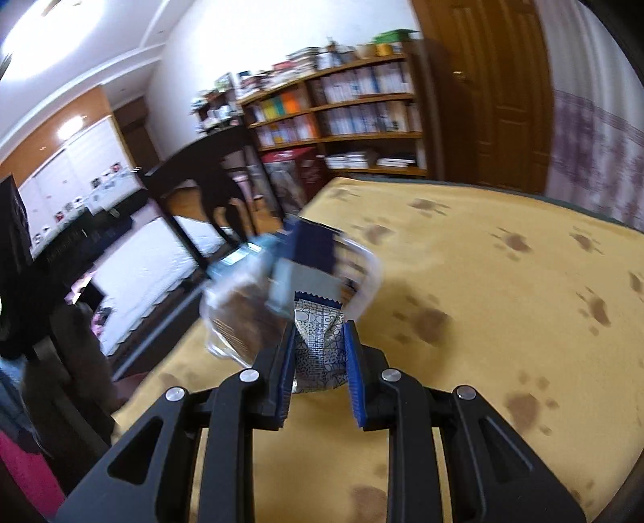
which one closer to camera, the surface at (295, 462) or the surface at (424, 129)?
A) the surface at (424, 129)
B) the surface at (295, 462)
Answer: B) the surface at (295, 462)
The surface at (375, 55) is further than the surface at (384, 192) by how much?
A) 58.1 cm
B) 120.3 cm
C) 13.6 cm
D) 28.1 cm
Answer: A) 58.1 cm
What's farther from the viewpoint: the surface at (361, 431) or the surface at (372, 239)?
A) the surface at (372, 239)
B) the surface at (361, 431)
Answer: A) the surface at (372, 239)
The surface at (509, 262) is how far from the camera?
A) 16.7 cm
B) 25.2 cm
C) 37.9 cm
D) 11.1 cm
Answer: B) 25.2 cm
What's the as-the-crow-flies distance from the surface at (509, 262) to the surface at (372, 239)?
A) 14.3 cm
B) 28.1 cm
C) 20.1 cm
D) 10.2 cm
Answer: C) 20.1 cm
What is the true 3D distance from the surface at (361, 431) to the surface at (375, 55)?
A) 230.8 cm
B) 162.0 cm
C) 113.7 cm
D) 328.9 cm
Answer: B) 162.0 cm
